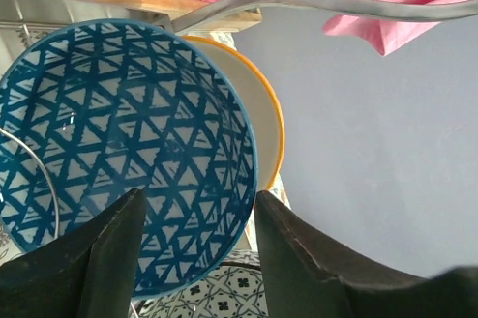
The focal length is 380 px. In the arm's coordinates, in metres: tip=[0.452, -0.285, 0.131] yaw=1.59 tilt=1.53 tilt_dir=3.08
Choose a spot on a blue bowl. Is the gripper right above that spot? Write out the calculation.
Blue bowl: pixel (120, 106)
Where the gripper would land: (80, 213)
Offset right in the picture ≈ -0.017 m (as if seen from straight overhead; perspective puts the point's pixel right of the landing spot)
Offset up in the picture ≈ 0.039 m
Picture right, in the arm's axes = (cos(yaw), sin(yaw)) = (cos(1.59), sin(1.59)) = (-0.019, 1.000)
Picture up, in the arm's axes = (-sin(yaw), cos(yaw)) = (-1.000, -0.019)
Move = offset right · picture right + offset up · picture up = -0.017 · (-0.019, 1.000) + 0.039 · (-1.000, -0.019) = (-0.039, -0.018) m
Goal = tip + move = (0.452, -0.285) + (-0.039, -0.018) = (0.413, -0.303) m
Length of the move = √((-0.039)² + (-0.018)²) = 0.043 m
Lined up (within 0.02 m)? 0.043 ≥ 0.02, so no
